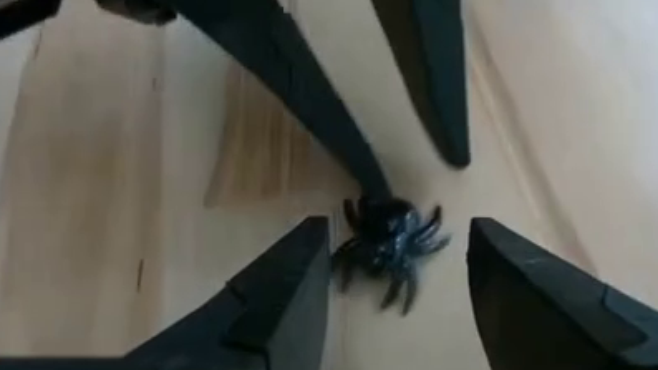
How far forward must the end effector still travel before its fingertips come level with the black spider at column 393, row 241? about 0.022 m
